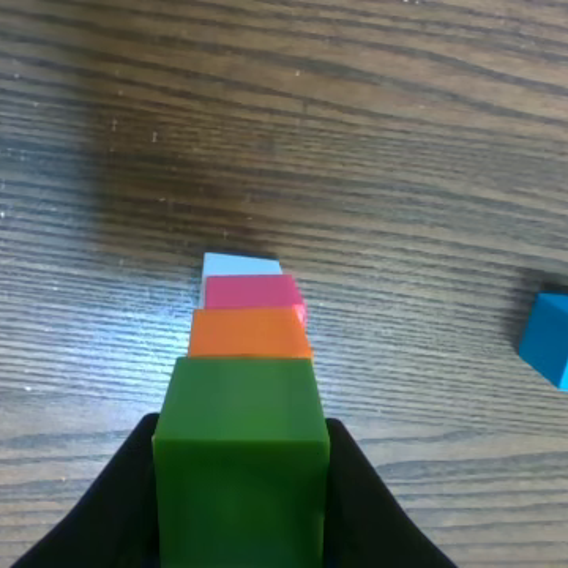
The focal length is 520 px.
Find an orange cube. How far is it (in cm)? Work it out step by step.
Pixel: (253, 332)
Edge pixels: (191, 332), (303, 332)
Size in pixels = 303 - 191 = 112 px
Real size ≈ 2.5 cm
Depth = focal length × real size / size in pixels = 520 × 2.5 / 112 = 11.6 cm
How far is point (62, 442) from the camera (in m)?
0.200
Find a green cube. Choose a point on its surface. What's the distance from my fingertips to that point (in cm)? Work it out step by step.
Where the fingertips would meet: at (240, 448), depth ≈ 9.9 cm
Green cube: at (239, 436), depth ≈ 7.6 cm
Forward = object depth - fingertip depth = 7.6 - 9.9 = -2.3 cm
Right of the fingertips ≈ 0.0 cm
Down from the fingertips ≈ -0.9 cm
Straight-line distance = √(forward² + right² + down²) = √((-2.3)² + 0.0² + (-0.9)²) = 2.5 cm
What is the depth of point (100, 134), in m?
0.166
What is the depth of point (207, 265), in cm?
17.5
